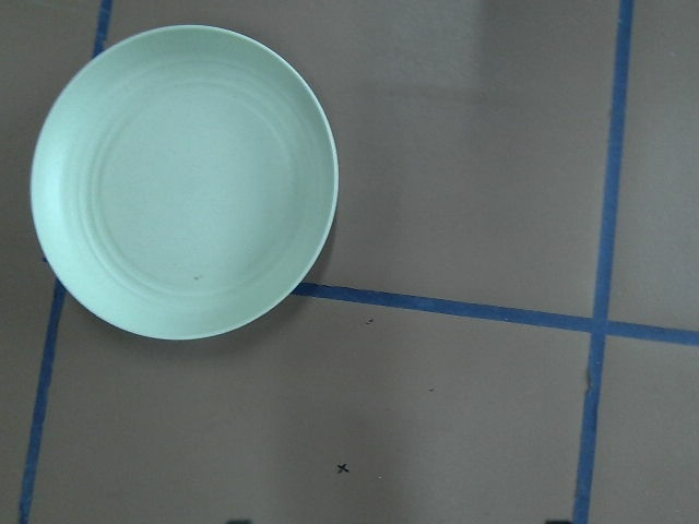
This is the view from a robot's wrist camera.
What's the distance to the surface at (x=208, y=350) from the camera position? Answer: 38.1 cm
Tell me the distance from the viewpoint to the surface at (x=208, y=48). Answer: 37.8 cm
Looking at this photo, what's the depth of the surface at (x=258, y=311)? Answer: 34.9 cm
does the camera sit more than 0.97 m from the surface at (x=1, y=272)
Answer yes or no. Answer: No
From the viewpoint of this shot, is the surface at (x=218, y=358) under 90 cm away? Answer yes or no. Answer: Yes
